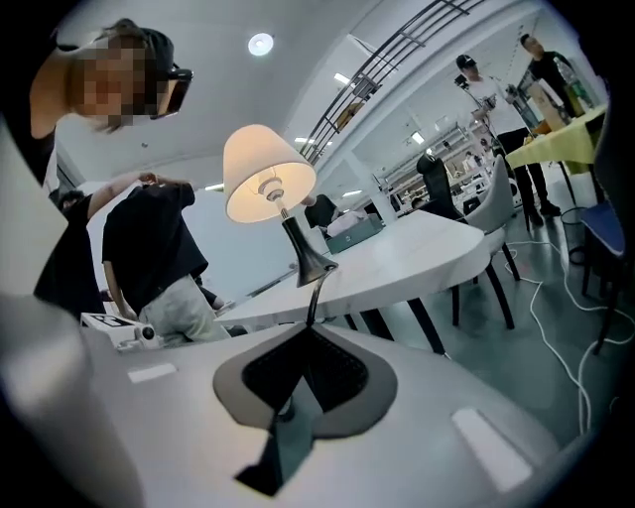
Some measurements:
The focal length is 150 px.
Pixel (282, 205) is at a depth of thirteen inches.
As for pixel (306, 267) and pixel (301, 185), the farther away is pixel (301, 185).
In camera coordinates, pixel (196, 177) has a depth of one hundred ninety-two inches.
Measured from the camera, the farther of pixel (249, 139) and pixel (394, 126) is pixel (394, 126).
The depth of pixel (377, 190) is one hundred three inches.
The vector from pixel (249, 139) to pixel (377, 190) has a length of one hundred thirteen inches.
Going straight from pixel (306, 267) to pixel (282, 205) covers six inches.
